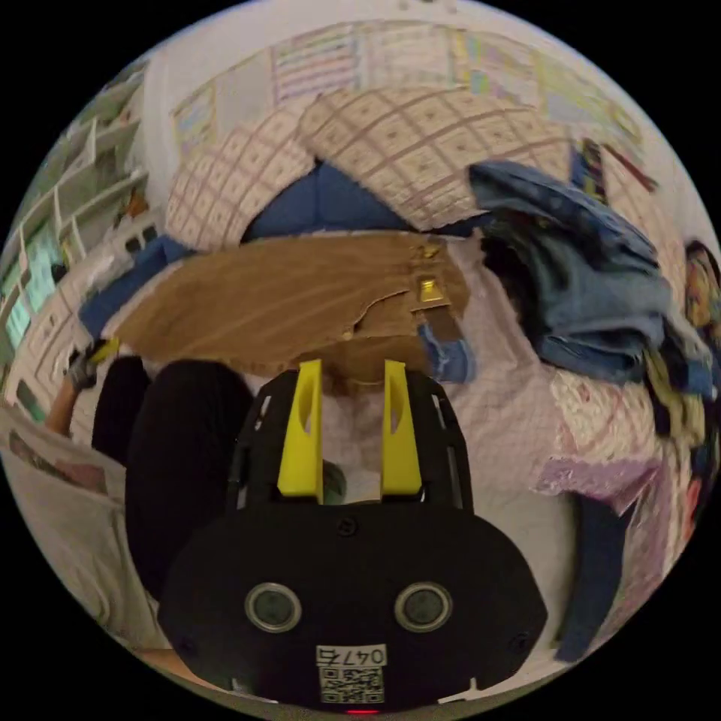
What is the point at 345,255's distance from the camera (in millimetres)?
554

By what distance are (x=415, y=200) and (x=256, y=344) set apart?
678 millimetres

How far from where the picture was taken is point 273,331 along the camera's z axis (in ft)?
1.214

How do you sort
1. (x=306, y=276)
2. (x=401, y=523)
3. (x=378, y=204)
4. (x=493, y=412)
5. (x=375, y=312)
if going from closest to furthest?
(x=401, y=523), (x=493, y=412), (x=375, y=312), (x=306, y=276), (x=378, y=204)

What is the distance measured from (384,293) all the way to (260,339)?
0.255 meters

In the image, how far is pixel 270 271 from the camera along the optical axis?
0.522 meters

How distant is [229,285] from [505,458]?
768 millimetres

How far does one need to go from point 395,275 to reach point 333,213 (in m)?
0.524

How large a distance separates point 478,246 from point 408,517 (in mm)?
743

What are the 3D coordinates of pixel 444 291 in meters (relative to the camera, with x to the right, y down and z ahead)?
(0.169, -0.157, 0.405)

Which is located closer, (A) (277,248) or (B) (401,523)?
(B) (401,523)

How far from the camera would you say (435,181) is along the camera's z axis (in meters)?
0.520

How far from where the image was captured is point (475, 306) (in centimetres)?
41.2

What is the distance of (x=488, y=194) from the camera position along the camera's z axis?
289 mm

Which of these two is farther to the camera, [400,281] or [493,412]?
[400,281]

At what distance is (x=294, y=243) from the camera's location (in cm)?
67.8

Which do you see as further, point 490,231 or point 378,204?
point 378,204

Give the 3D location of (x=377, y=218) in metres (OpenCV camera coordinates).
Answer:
(0.052, -0.546, 0.674)

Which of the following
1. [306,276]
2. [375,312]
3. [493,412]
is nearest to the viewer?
[493,412]

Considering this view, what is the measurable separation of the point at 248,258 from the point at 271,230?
247 mm

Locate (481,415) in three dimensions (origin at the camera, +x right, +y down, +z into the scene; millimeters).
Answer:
(185, 76, 297)

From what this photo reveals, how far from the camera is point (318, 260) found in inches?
21.20

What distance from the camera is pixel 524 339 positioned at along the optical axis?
0.321 meters
